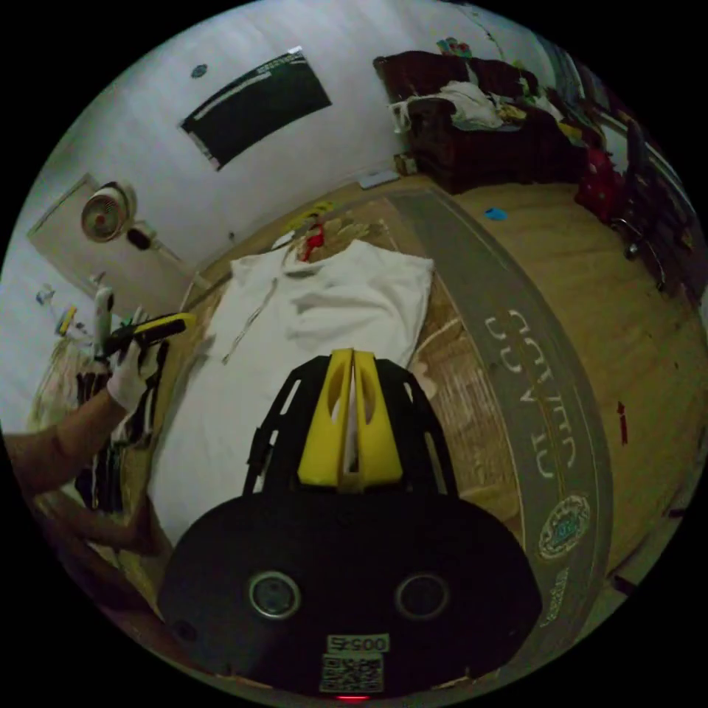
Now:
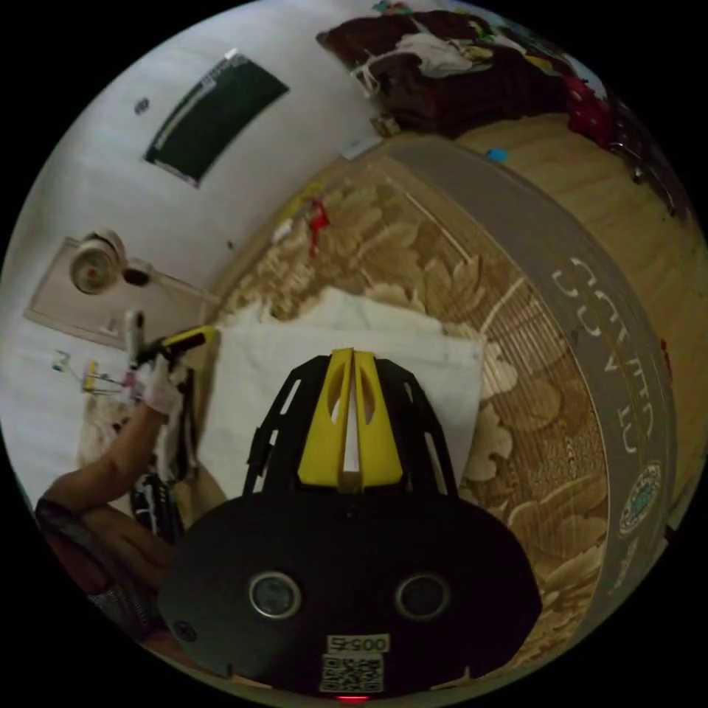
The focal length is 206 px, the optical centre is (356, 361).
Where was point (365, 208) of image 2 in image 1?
[355, 240]
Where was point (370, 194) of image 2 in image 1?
[363, 229]
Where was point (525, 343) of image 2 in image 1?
[449, 366]
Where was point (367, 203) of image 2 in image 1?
[358, 236]
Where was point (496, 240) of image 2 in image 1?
[447, 286]
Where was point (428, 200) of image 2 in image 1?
[405, 244]
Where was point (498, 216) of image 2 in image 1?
[457, 267]
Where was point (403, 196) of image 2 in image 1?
[387, 237]
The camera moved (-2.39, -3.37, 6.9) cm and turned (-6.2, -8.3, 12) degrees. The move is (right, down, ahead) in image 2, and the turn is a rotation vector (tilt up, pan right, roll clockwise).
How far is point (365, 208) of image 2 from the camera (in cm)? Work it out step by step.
In image 1: (355, 240)
Lens distortion: too large to triangulate
Depth ≈ 36.3 cm
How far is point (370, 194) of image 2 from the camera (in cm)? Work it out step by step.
In image 1: (363, 229)
Lens distortion: too large to triangulate
Depth ≈ 36.6 cm
